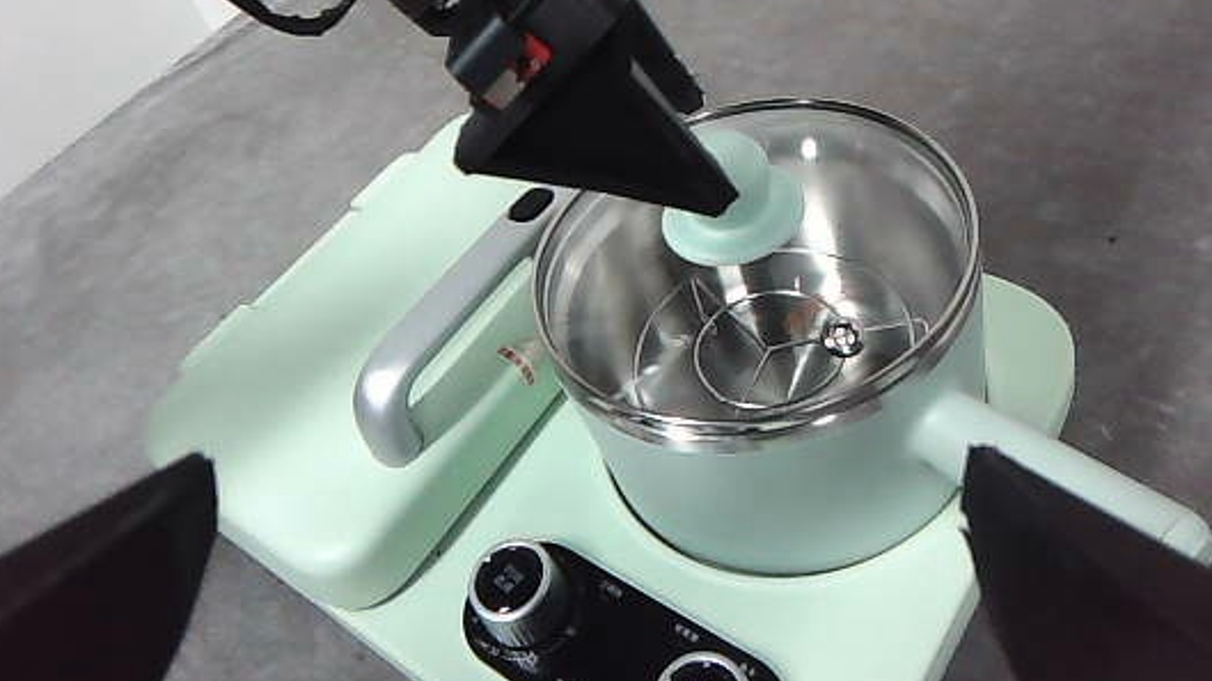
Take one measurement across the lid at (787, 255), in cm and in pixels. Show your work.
Actual size ≈ 15.3 cm
Endpoints: (575, 396), (942, 153)
Size in pixels = √((942 - 575)² + (396 - 153)²) = 440 px
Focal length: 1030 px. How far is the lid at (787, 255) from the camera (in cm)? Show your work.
Depth = focal length · actual size / size in pixels = 1030 · 15.3 / 440 = 35.8 cm
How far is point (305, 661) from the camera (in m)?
0.466
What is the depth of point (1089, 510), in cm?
10.3
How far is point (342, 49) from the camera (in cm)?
87.7
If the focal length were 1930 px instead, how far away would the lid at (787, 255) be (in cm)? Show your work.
Depth = focal length · actual size / size in pixels = 1930 · 15.3 / 440 = 67.1 cm
